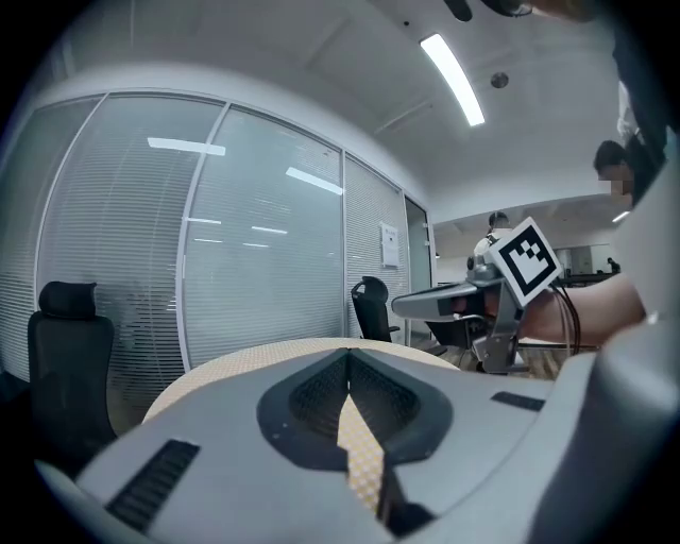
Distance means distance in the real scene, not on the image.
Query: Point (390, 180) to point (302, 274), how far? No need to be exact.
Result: Point (302, 274) lies at a distance from point (390, 180) of about 65 inches.
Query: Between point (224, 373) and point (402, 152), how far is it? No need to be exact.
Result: The straight-line distance between point (402, 152) and point (224, 373) is 128 inches.
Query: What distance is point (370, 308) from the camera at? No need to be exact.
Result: Along the camera's viewing axis, point (370, 308) is 36 inches out.
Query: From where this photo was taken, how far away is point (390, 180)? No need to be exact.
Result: Point (390, 180) sits 71 inches from the camera.
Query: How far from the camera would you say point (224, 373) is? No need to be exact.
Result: The estimated depth of point (224, 373) from the camera is 18 inches.
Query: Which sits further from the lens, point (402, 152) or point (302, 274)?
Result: Depth comparison of point (302, 274) and point (402, 152): the farther is point (402, 152).
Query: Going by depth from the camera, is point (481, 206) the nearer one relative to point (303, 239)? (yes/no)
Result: No.
